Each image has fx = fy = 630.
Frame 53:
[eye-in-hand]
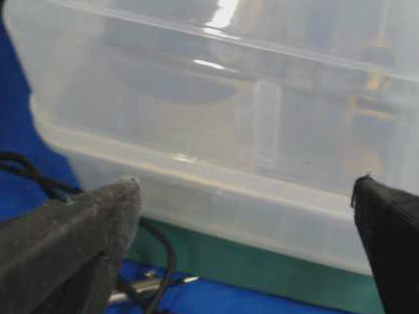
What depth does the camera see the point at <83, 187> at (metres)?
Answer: 0.343m
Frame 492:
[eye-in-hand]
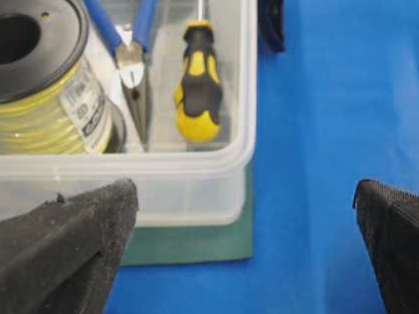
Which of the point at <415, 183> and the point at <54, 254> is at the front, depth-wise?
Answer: the point at <54, 254>
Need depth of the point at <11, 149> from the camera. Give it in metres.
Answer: 0.321m
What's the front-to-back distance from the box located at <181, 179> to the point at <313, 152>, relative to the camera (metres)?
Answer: 0.085m
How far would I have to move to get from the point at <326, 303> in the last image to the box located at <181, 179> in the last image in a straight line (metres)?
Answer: 0.102m
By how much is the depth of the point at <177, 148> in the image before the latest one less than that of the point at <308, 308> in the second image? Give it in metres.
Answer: 0.044m
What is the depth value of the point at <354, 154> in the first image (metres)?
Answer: 0.243m
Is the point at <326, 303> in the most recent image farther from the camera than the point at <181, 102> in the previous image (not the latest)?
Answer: yes
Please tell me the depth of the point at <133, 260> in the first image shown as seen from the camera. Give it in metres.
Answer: 0.337m
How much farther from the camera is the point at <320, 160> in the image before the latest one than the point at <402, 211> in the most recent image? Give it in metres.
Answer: 0.121m
